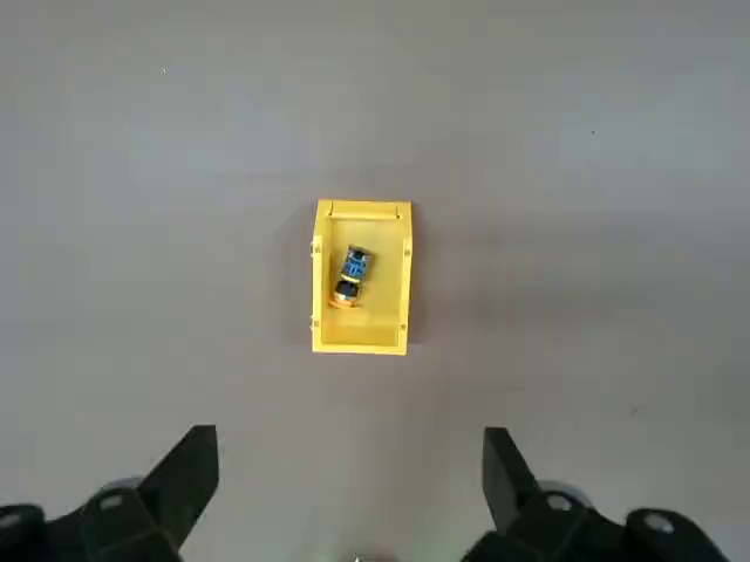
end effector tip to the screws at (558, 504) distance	7.7 centimetres
